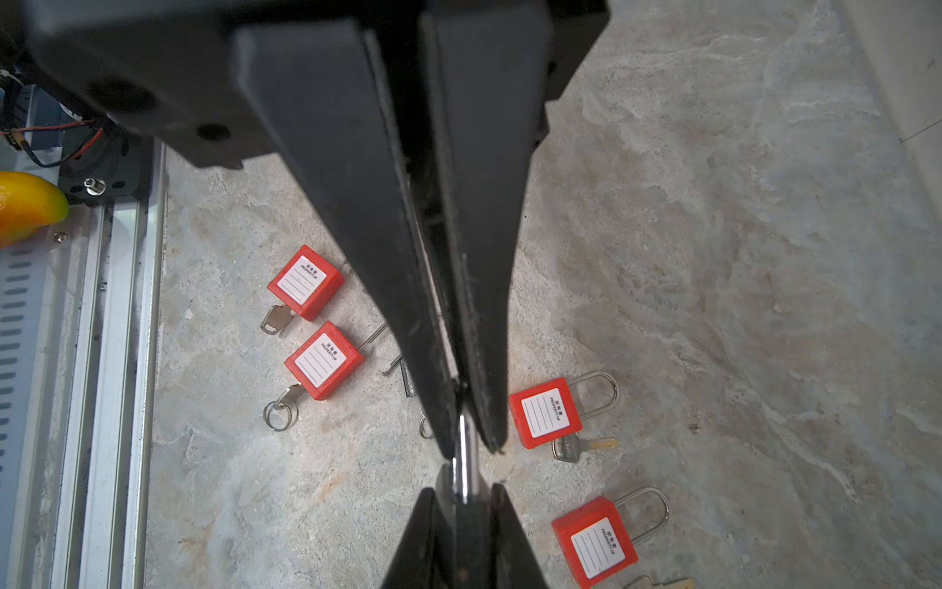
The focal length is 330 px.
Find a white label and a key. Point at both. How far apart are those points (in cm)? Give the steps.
White label: at (600, 553), depth ≈ 23.3 cm
Key: at (570, 446), depth ≈ 26.5 cm
Difference in the image plane ≈ 5.9 cm
Depth difference = 26.5 - 23.3 = 3.2 cm
Distance = √(difference in the image plane² + depth difference²) = √(5.9² + 3.2²) = 6.7 cm
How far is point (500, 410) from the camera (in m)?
0.075
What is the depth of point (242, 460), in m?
0.261
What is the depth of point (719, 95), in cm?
33.6
